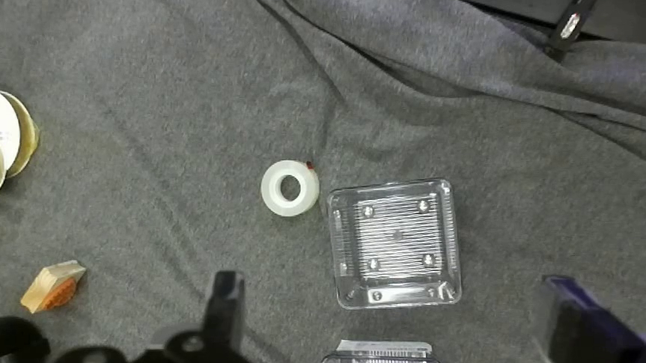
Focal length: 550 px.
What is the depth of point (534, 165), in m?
0.48
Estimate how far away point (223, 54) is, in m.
0.54
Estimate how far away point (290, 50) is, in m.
0.52
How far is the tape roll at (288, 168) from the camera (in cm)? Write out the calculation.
Real size: about 5.6 cm
Opposite edges: (260, 188), (319, 188)
Apparent size = 319 - 260 = 59 px
Distance = focal length * real size / apparent size = 550 * 5.6 / 59 = 52.2 cm
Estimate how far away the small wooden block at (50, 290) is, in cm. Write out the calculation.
Real size: about 6.5 cm
Opposite edges: (36, 312), (73, 260)
Apparent size = sqrt((73 - 36)^2 + (312 - 260)^2) = 64 px
Distance = focal length * real size / apparent size = 550 * 6.5 / 64 = 55.9 cm
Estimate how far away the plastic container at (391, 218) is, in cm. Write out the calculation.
Real size: about 11.4 cm
Opposite edges: (332, 252), (457, 239)
Apparent size = sqrt((457 - 332)^2 + (252 - 239)^2) = 126 px
Distance = focal length * real size / apparent size = 550 * 11.4 / 126 = 49.8 cm
